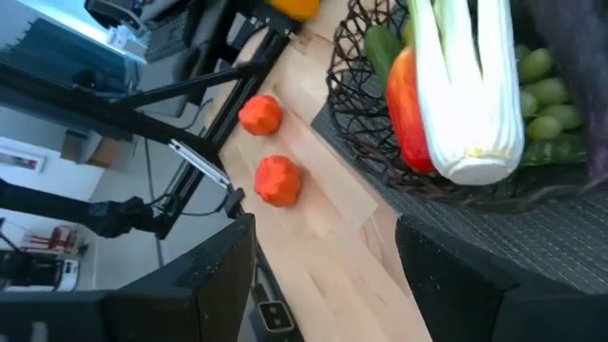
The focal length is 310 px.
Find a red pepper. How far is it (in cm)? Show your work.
Location: (407, 104)
Opposite edges: (397, 57), (417, 172)
Apparent size = √((417 − 397)² + (172 − 57)²) = 117 px
Physical size ≈ 10.3 cm
Distance from the camera = focal length × physical size ÷ apparent size = 310 × 10.3 ÷ 117 = 27.3 cm
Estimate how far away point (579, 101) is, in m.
0.191
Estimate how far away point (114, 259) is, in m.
3.720
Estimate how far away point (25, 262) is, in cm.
377.6
